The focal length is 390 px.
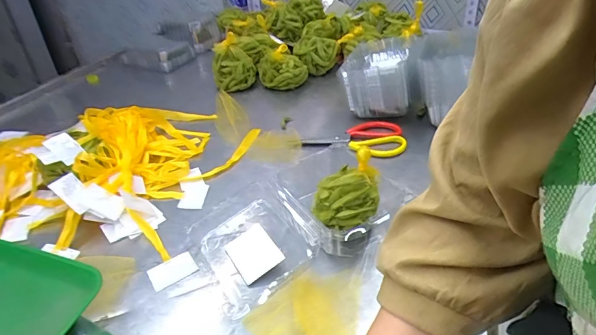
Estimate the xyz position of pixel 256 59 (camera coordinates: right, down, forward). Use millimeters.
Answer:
(-105, -271, 986)

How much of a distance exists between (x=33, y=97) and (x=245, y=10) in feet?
2.12

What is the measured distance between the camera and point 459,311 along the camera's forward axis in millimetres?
306

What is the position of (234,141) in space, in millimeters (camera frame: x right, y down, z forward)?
(-125, -51, 781)

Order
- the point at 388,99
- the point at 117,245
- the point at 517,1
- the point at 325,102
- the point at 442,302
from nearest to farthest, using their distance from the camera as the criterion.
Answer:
the point at 517,1
the point at 442,302
the point at 117,245
the point at 388,99
the point at 325,102

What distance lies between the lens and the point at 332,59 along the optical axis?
1.00 m

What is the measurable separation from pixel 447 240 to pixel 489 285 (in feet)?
0.14

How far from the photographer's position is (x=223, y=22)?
1.14m

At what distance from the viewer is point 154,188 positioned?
661mm

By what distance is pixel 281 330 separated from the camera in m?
0.46

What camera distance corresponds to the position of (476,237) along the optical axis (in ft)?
1.04

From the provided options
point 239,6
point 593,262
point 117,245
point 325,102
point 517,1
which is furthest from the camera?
point 239,6

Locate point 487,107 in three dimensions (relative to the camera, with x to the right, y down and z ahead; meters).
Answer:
(0.098, -0.031, 0.203)

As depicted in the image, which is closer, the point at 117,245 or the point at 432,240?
the point at 432,240

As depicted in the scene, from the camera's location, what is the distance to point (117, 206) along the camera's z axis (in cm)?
58.3

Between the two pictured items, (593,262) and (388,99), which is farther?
(388,99)

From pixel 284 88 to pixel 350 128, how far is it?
23.0 centimetres

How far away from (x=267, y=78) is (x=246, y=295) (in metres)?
0.57

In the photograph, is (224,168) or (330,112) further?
(330,112)

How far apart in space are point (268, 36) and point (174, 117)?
356 millimetres

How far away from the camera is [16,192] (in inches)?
25.43

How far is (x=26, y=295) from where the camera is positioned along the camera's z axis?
1.259 feet

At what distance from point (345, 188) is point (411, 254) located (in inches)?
8.22
